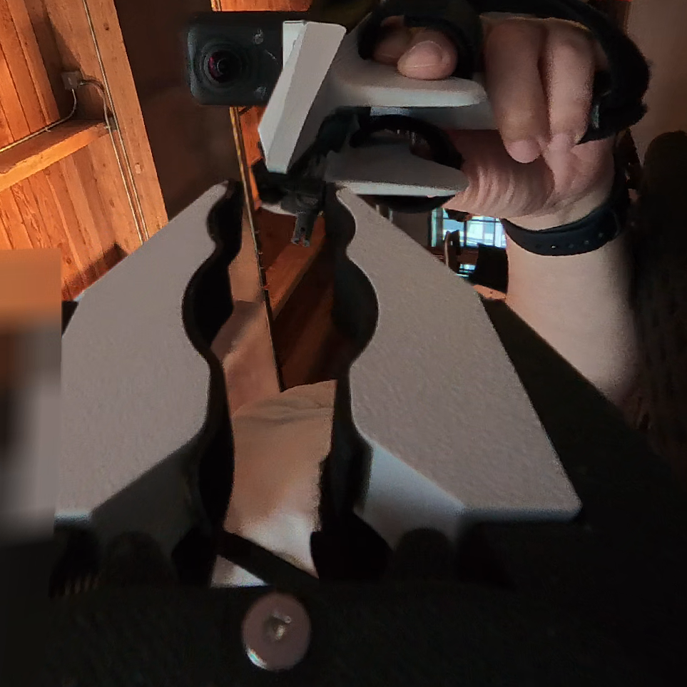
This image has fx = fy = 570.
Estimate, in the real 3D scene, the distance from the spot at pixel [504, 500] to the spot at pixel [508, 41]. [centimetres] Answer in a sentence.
They're about 18.4 cm apart.
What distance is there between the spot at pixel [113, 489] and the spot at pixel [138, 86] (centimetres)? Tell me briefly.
Around 357.4 cm.
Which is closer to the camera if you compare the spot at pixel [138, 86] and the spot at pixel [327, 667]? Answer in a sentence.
The spot at pixel [327, 667] is closest.
